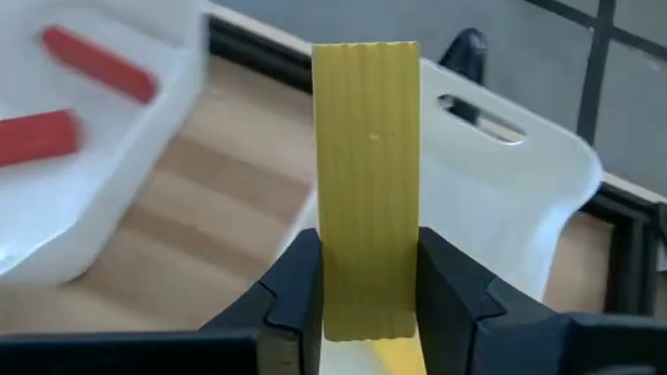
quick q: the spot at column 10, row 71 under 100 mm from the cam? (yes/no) no
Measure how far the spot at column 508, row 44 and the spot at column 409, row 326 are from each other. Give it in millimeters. approximately 1434 mm
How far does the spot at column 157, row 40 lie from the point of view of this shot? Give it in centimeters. approximately 29.5 cm
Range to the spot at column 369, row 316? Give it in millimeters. approximately 97 mm
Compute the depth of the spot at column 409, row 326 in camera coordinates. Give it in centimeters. approximately 9.8 cm
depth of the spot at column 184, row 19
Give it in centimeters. approximately 26.7 cm
